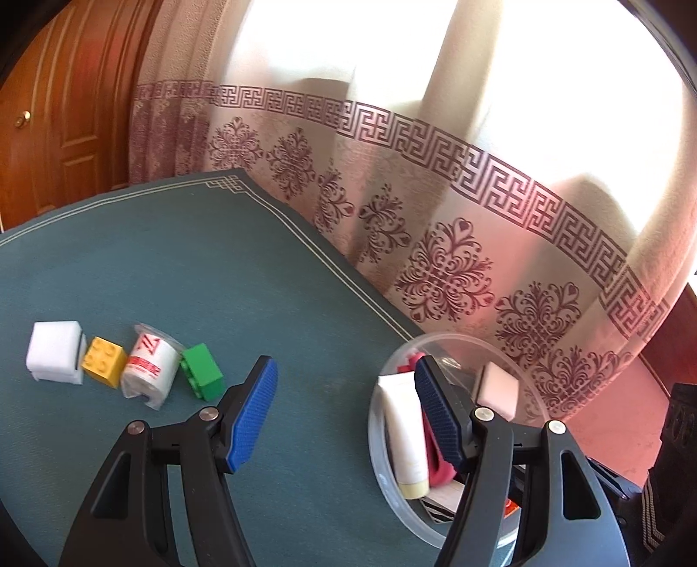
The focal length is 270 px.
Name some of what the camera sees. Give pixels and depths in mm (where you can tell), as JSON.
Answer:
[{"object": "bowl", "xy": [529, 384], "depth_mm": 248}, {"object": "green brick", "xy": [201, 378], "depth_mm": 157}, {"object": "green mat", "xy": [174, 270], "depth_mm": 254}, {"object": "yellow brick", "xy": [102, 360]}]

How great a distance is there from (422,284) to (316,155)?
29.0 centimetres

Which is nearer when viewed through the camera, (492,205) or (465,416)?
(465,416)

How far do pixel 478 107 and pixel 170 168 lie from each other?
2.256 ft

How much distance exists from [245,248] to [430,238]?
0.728ft

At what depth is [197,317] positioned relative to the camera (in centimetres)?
22.4

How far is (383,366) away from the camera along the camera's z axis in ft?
0.836

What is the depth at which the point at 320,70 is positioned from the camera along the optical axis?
13.47 inches

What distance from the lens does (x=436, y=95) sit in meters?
0.210

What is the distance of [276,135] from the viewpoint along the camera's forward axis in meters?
0.450

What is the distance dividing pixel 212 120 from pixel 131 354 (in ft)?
1.684

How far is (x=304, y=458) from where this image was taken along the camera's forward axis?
167 millimetres

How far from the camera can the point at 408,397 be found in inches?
7.20

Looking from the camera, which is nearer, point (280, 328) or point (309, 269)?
point (280, 328)

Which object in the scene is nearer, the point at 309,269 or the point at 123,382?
the point at 123,382

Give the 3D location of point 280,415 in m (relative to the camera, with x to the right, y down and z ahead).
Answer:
(-0.050, 0.096, 0.187)

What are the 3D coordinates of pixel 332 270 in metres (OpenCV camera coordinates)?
(-0.016, -0.029, 0.349)

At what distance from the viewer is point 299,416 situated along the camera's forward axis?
192 mm
